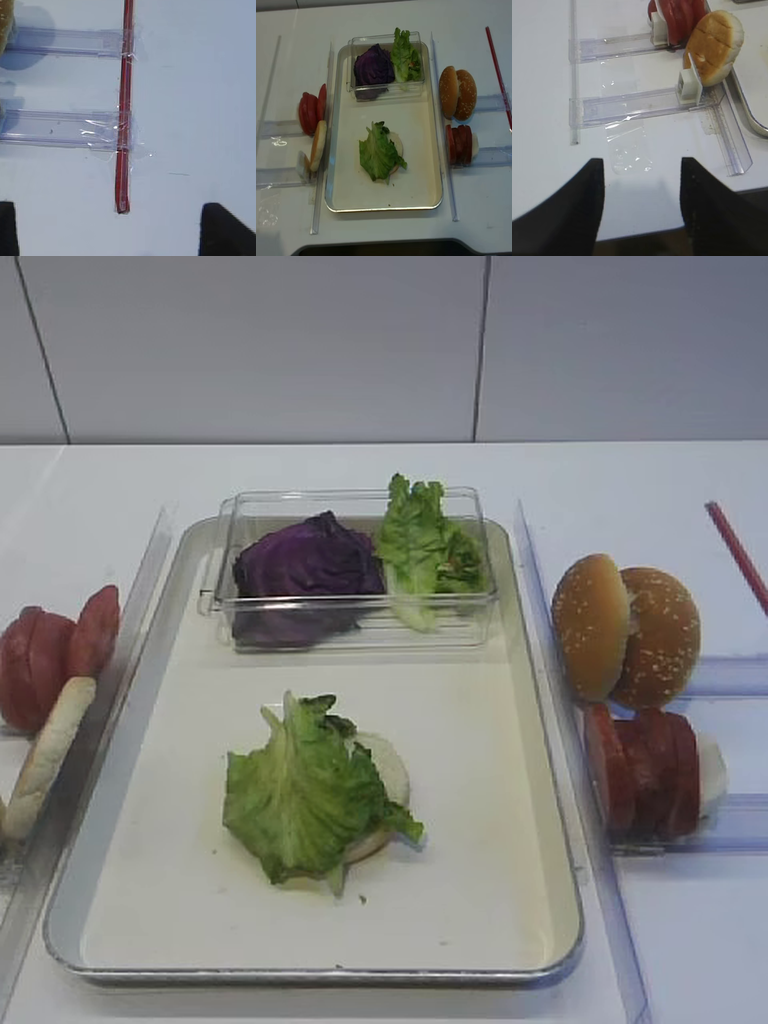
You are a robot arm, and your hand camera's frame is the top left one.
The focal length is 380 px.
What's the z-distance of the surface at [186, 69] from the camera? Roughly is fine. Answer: 40 centimeters
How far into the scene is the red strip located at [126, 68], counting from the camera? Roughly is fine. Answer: 39 centimeters
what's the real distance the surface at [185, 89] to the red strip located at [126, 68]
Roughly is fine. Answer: 6 centimeters
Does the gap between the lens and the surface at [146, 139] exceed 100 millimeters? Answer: yes
